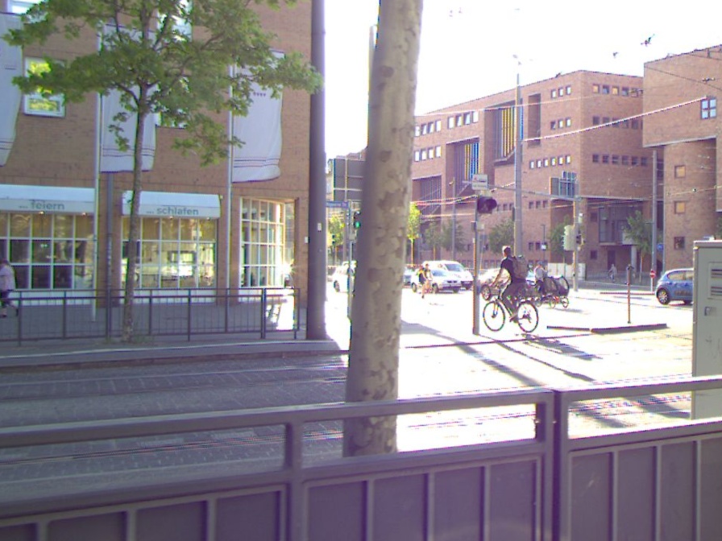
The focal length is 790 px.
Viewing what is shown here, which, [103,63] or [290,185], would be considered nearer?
[103,63]

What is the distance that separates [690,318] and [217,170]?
87.8ft

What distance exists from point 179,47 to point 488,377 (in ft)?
31.8

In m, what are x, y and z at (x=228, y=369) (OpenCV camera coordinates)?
(-1.76, 1.29, 11.32)

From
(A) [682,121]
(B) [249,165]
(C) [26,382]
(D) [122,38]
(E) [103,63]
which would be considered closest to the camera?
(C) [26,382]

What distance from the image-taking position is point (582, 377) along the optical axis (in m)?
10.2

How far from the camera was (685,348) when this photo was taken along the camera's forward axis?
3074 mm

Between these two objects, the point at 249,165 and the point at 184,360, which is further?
the point at 249,165

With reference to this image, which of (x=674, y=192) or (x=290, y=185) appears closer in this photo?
(x=290, y=185)

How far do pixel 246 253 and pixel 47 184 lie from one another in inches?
269

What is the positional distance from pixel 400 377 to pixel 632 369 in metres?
3.40

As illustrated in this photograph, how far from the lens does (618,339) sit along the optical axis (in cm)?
1473

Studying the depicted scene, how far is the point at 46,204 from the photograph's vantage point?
2711 cm

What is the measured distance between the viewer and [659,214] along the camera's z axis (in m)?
67.8

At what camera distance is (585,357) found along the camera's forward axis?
1209 cm

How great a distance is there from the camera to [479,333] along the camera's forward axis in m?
15.4

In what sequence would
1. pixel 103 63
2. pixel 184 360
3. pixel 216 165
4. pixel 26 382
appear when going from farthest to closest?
pixel 216 165
pixel 103 63
pixel 184 360
pixel 26 382

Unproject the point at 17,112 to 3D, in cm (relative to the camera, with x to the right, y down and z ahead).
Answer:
(-1059, -479, 2659)

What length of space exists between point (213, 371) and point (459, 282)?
4122cm

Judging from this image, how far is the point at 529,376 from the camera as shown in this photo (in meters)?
10.2

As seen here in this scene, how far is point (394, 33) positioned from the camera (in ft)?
8.45

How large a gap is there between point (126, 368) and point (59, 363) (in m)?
1.21

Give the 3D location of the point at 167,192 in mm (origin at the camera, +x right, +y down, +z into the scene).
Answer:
(-6419, -2578, 28030)
